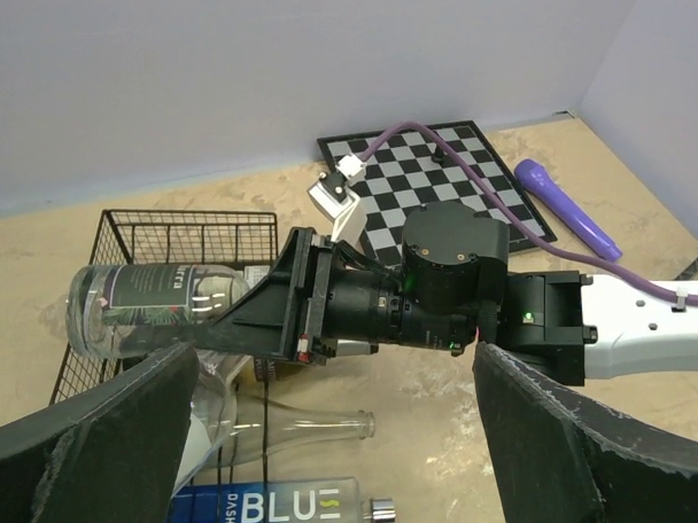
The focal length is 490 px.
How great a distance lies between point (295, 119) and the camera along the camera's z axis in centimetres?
83.3

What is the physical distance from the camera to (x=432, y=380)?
64.4 centimetres

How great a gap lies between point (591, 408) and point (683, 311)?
0.281m

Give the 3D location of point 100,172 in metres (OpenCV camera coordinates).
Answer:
(-0.388, -0.139, 0.780)

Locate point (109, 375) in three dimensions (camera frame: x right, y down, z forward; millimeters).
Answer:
(-288, 138, 597)

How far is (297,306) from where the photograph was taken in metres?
0.368

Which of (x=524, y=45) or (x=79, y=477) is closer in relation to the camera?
(x=79, y=477)

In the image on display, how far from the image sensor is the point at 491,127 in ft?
3.233

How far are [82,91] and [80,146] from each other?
92 millimetres

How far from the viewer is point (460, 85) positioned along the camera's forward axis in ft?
2.968

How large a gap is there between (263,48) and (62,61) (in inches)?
10.30

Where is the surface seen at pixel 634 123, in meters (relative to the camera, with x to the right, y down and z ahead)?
(0.560, -0.271, 0.948)

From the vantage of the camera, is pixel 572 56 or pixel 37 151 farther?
pixel 572 56

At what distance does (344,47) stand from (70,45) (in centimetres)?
37.5

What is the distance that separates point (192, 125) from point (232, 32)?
159mm

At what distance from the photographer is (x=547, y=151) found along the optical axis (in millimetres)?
958

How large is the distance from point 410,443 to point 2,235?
2.106 feet

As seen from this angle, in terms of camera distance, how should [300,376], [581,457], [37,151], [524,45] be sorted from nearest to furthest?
[581,457], [300,376], [37,151], [524,45]

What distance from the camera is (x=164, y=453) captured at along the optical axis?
120mm

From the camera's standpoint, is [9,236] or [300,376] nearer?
[300,376]

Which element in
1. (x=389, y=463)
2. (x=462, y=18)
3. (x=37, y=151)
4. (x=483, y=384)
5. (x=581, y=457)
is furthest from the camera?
(x=462, y=18)

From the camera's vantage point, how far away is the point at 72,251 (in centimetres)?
71.4

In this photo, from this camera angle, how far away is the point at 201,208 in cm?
78.5
